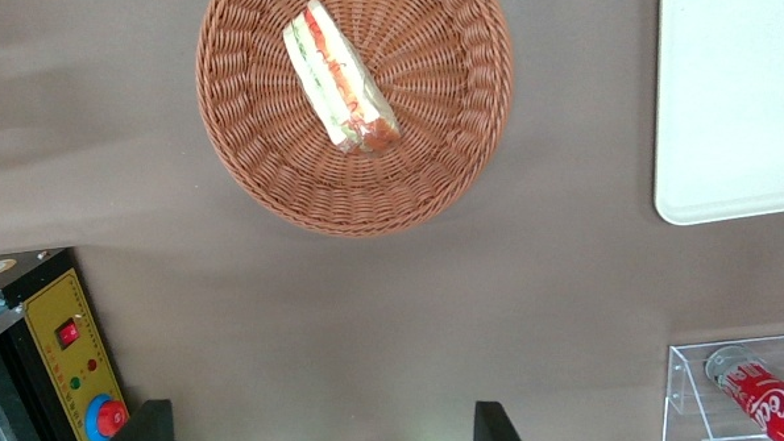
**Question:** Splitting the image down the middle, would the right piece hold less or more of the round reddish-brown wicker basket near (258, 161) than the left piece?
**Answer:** less

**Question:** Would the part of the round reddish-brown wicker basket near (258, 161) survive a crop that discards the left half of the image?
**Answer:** no

